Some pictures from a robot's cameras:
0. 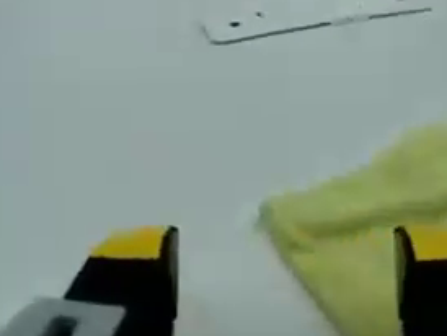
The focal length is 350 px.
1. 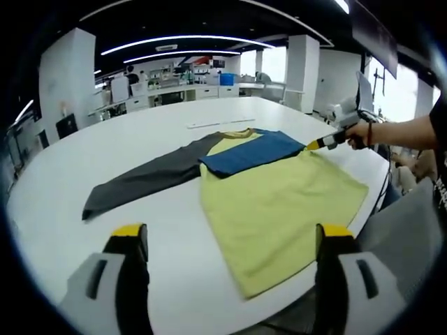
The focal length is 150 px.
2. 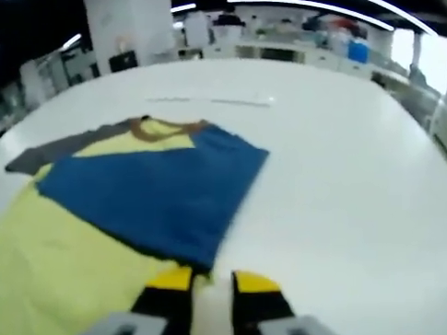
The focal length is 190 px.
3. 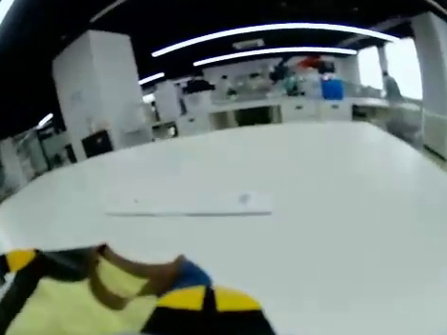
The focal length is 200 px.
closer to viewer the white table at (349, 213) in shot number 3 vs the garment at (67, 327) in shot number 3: The garment
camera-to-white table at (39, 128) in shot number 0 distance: 0.245 m
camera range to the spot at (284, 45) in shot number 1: 3.685 m
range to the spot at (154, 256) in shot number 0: 0.100 m
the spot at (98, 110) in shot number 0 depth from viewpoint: 0.256 m
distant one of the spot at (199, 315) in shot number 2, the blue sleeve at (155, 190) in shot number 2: The blue sleeve at (155, 190) in shot number 2
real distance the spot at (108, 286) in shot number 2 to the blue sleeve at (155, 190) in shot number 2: 0.103 m
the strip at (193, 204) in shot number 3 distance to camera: 0.277 m
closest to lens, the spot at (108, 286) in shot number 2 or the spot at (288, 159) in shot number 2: The spot at (108, 286) in shot number 2
